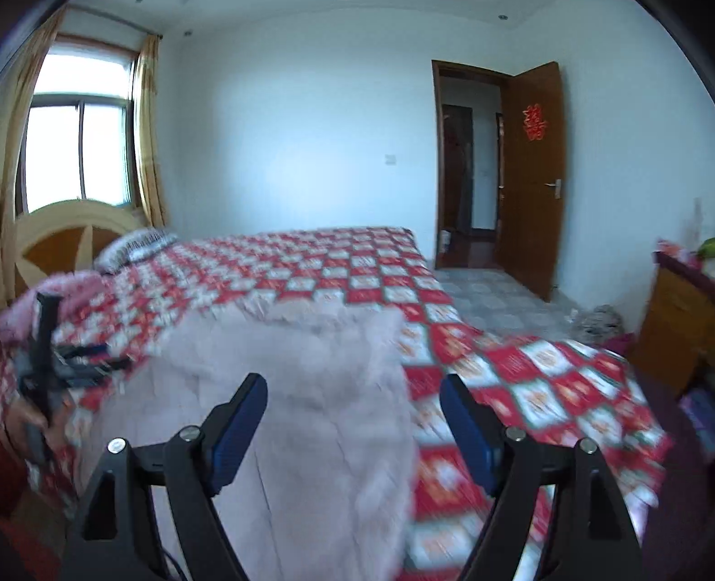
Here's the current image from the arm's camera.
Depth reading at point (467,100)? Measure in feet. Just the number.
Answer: 7.9
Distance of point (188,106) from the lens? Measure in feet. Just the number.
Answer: 5.8
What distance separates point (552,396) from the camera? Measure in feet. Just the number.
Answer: 1.0
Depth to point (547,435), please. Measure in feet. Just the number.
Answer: 0.9
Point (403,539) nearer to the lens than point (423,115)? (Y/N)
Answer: Y
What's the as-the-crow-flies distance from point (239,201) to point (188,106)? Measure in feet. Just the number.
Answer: 3.6
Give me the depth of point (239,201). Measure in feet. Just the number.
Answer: 7.1
